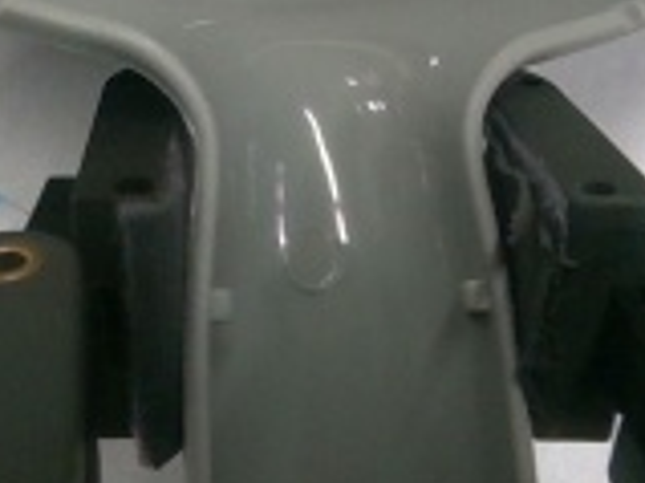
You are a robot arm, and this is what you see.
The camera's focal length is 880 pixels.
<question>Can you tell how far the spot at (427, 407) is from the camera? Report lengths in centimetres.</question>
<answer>About 8 centimetres.</answer>
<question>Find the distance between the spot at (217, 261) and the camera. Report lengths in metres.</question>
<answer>0.08 metres from the camera.</answer>
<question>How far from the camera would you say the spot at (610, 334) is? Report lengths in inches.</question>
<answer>The depth is 3 inches.</answer>
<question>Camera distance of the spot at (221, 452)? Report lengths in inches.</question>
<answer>It's 3 inches away.</answer>
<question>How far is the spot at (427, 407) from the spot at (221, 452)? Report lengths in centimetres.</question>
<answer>Around 2 centimetres, point to point.</answer>
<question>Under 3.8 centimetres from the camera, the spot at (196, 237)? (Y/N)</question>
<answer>N.</answer>
